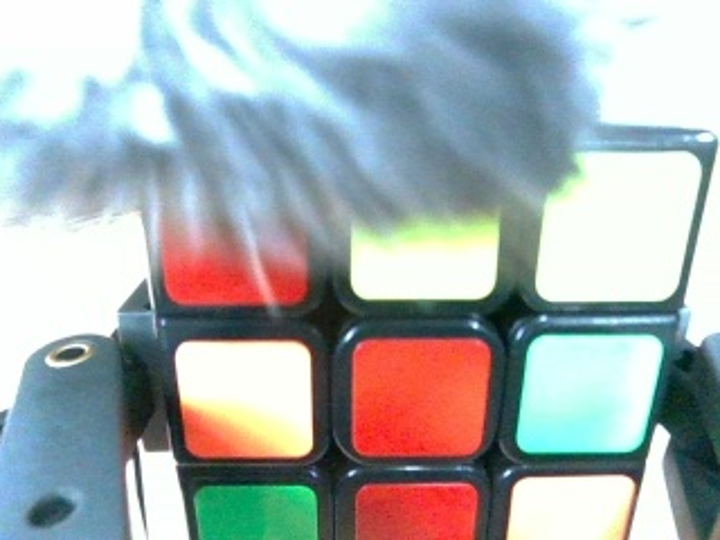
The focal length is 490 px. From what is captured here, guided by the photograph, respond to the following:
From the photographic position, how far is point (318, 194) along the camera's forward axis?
0.068 metres

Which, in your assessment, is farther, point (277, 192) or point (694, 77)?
point (694, 77)

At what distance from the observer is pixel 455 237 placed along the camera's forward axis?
6.8 cm

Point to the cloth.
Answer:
(320, 124)

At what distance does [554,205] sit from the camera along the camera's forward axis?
2.63 inches

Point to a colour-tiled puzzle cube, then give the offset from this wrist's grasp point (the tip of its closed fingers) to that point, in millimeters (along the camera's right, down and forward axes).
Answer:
(421, 372), offset (2, 13, -41)

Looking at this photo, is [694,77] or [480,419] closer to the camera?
[480,419]

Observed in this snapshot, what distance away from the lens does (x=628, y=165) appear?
0.214ft

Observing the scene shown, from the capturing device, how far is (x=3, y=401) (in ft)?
0.604

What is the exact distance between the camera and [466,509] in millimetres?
76

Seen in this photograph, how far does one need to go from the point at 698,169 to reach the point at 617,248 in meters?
0.014

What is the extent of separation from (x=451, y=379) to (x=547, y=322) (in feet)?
0.052

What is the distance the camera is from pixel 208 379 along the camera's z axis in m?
0.072

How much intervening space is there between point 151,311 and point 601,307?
6.7cm

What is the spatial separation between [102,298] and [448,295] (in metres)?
0.175

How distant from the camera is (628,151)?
6.5 centimetres

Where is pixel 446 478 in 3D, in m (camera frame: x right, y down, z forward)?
(0.013, 0.032, 0.075)

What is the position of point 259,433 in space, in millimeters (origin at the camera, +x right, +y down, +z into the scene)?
(-15, 25, 73)
